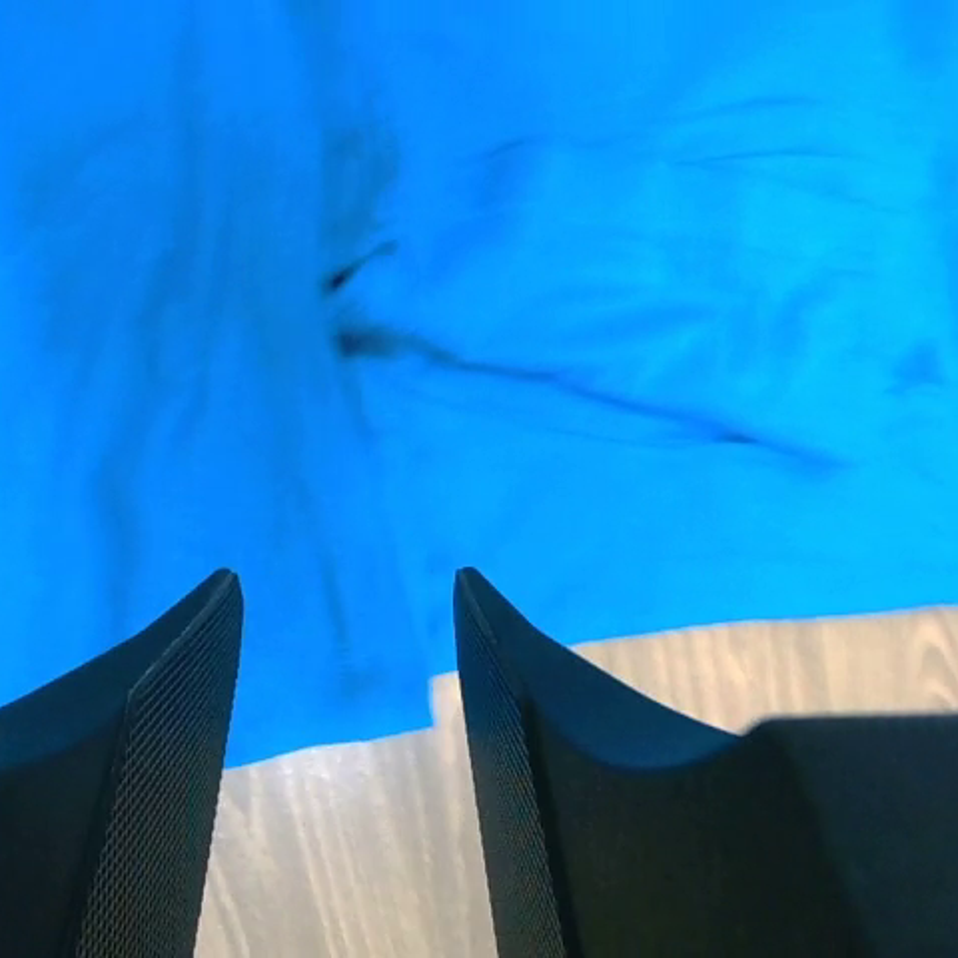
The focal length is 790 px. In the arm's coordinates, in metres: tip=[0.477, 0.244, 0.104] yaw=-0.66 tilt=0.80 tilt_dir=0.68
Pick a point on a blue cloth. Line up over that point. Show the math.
Blue cloth: at (655, 360)
Spot straight below the gripper: (290, 525)
Error right in the image ≈ 0.112 m
Error up in the image ≈ 0.046 m
Image right, in the arm's axes = (cos(yaw), sin(yaw)) = (cos(-0.66), sin(-0.66)) = (0.790, -0.613)
Image up, in the arm's axes = (-sin(yaw), cos(yaw)) = (0.613, 0.790)
Move = error right × image right + error up × image up = 0.112 × (0.790, -0.613) + 0.046 × (0.613, 0.790) = (0.117, -0.032) m
Goal = tip + move = (0.477, 0.244) + (0.117, -0.032) = (0.594, 0.212) m
Length of the move = √(0.117² + (-0.032)²) = 0.121 m
Already lined up (within 0.02 m)? 0.121 ≥ 0.02, so no
